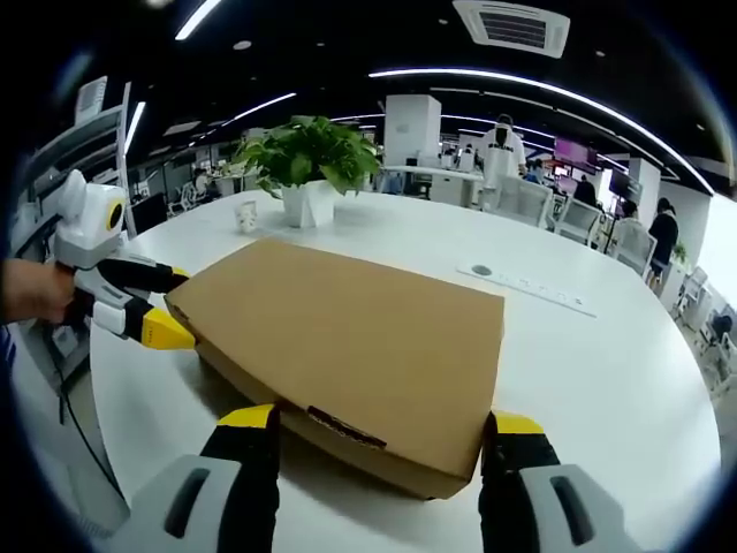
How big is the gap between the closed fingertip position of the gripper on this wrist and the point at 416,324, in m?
0.045

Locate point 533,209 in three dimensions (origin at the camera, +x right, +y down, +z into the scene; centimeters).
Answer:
(124.9, -70.9, 157.1)

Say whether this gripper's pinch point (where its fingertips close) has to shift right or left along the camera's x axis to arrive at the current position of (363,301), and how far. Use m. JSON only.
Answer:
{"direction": "left", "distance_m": 0.021}

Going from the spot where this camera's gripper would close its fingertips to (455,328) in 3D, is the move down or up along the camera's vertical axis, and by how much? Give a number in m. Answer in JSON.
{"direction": "up", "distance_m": 0.036}

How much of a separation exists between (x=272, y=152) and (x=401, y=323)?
563 mm

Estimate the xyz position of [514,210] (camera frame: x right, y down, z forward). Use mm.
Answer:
(1112, -713, 1675)

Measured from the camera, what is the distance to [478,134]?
17.184 feet

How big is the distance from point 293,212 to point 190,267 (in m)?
0.309

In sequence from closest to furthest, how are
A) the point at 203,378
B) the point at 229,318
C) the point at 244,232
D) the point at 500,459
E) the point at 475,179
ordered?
the point at 500,459
the point at 229,318
the point at 203,378
the point at 244,232
the point at 475,179

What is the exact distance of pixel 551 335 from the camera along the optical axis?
0.922 feet

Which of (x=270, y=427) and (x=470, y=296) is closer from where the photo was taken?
(x=270, y=427)

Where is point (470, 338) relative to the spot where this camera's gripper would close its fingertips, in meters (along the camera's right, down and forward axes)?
(0.044, -0.031, 0.009)

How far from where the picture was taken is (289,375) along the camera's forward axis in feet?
0.368

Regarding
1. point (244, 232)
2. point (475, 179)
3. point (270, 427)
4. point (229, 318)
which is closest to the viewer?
point (270, 427)

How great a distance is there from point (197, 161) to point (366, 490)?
23.726 feet

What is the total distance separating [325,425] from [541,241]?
82.0 centimetres

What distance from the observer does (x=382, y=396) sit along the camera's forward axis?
104 mm

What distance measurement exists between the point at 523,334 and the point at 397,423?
26.9 cm

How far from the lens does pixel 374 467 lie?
94 mm

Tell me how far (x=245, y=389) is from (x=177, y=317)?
4.02 inches

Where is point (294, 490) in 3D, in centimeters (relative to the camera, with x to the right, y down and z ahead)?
(-6.3, 14.5, 13.2)

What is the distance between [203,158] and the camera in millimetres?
4360

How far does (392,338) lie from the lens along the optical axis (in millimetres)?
137

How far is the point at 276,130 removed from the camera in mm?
400

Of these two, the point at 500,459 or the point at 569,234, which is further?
the point at 569,234

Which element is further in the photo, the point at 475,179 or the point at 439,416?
the point at 475,179

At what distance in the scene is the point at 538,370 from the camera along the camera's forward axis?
232 millimetres
